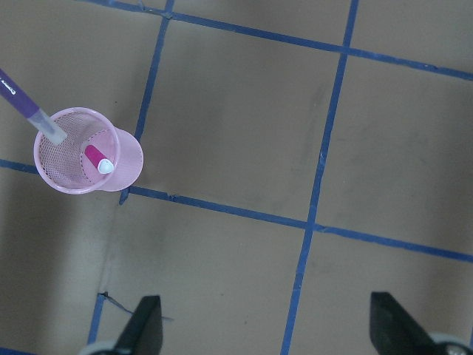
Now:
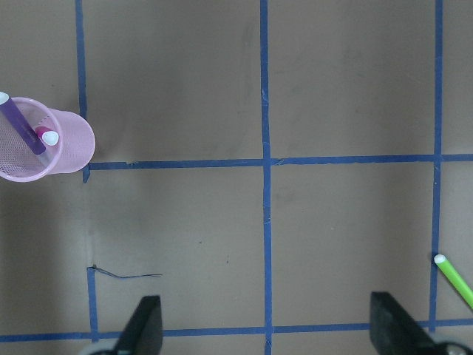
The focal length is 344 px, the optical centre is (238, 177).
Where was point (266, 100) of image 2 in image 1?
[322, 164]
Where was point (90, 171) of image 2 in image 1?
[129, 194]
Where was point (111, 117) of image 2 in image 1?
[164, 146]
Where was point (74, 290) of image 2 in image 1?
[78, 314]
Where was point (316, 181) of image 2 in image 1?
[357, 258]
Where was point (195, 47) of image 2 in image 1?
[263, 97]
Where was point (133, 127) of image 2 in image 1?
[183, 160]
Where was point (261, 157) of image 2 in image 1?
[305, 219]
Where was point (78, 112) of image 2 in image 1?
[134, 133]
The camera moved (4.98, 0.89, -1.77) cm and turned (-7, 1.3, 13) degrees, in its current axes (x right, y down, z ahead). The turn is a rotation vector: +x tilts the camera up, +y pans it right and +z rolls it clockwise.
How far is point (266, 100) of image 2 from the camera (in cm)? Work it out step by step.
In image 1: (322, 164)
Lens distortion: small
Without the rotation = (322, 164) rotated by (7, -1.3, -13) degrees = (305, 104)
Parallax in x = 305 - 266 = 39 px
Pixels from centre = 305 - 238 = 67 px
Depth = (focal length * move right - pixels from centre * move ahead) / parallax = (344 * 4.98 - 67 * (-1.77)) / 39 = (1713.12 - (-118.59)) / 39 = 1831.71 / 39 = 47.0 cm
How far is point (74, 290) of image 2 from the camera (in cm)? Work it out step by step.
In image 1: (78, 314)
Lens distortion: small
Without the rotation = (78, 314) rotated by (7, -1.3, -13) degrees = (105, 300)
Parallax in x = 105 - 74 = 31 px
Pixels from centre = 105 - 238 = -133 px
Depth = (focal length * move right - pixels from centre * move ahead) / parallax = (344 * 4.98 - (-133) * (-1.77)) / 31 = (1713.12 - 235.41) / 31 = 1477.71 / 31 = 47.7 cm
